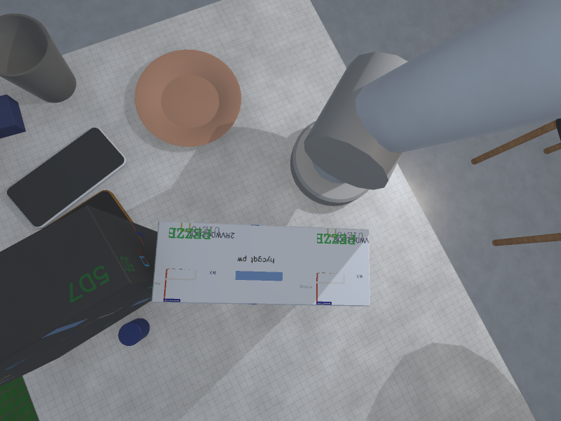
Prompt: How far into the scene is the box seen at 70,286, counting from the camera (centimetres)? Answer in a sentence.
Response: Measured from the camera, the box seen at 70,286 is 20.1 cm away.

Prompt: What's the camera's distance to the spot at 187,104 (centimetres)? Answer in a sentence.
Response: Along the camera's viewing axis, the spot at 187,104 is 49.5 cm out.

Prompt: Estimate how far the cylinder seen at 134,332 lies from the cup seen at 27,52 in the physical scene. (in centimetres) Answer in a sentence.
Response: The distance separating the cup seen at 27,52 and the cylinder seen at 134,332 is roughly 39.7 cm.

